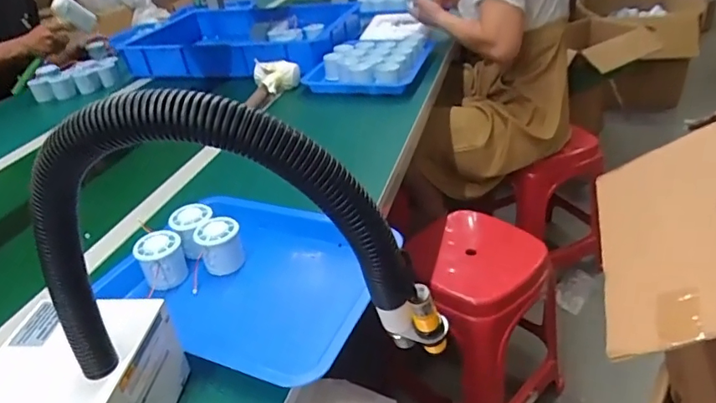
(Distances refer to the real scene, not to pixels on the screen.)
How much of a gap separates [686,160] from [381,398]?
1.667 ft

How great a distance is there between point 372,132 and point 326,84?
236 millimetres

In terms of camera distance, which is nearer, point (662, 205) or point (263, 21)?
point (662, 205)

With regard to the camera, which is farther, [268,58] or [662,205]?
[268,58]

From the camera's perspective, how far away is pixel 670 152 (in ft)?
2.245

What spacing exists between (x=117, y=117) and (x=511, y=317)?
34.95 inches

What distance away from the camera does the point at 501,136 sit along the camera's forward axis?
4.369ft

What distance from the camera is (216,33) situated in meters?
1.736

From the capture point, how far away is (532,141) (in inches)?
52.62

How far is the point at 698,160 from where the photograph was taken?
640mm

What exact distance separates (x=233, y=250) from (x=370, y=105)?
66.6 centimetres

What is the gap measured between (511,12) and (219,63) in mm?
744

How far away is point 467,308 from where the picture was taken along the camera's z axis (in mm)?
981

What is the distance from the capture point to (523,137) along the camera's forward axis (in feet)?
4.371

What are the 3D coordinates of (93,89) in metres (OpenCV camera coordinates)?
(-0.718, -0.305, 1.395)

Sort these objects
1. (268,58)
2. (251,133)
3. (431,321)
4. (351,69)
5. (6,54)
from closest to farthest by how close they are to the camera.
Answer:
(251,133)
(431,321)
(351,69)
(268,58)
(6,54)

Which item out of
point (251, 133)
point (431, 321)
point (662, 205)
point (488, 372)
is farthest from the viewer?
point (488, 372)

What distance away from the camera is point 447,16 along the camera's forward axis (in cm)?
123.4

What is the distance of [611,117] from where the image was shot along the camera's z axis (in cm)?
227.5

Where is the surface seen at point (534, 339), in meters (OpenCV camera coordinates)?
(0.445, 0.350, 1.300)

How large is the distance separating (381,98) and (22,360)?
89.8cm

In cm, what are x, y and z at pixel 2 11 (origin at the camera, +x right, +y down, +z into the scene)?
(-111.5, -59.6, 161.0)

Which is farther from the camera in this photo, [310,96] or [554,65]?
[554,65]
